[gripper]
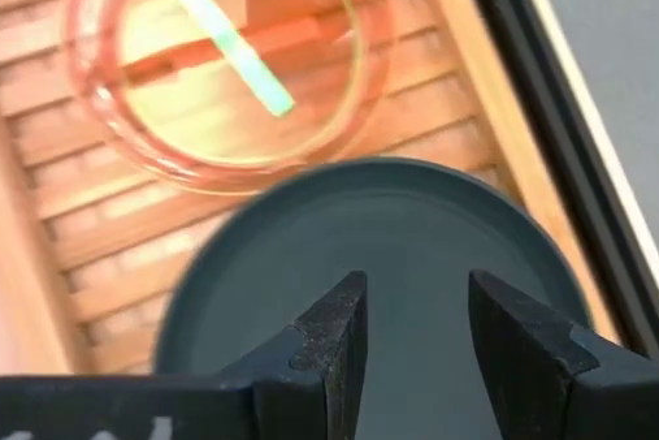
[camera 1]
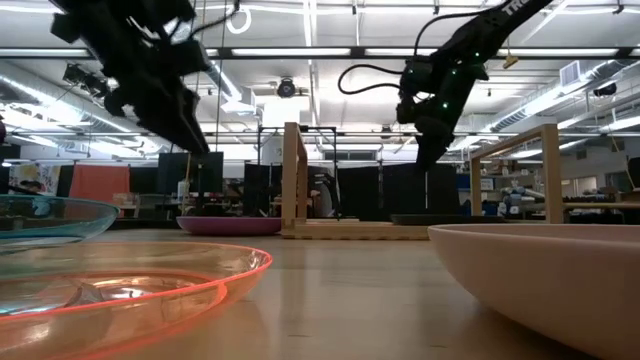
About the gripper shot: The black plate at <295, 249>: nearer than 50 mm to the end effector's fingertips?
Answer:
nope
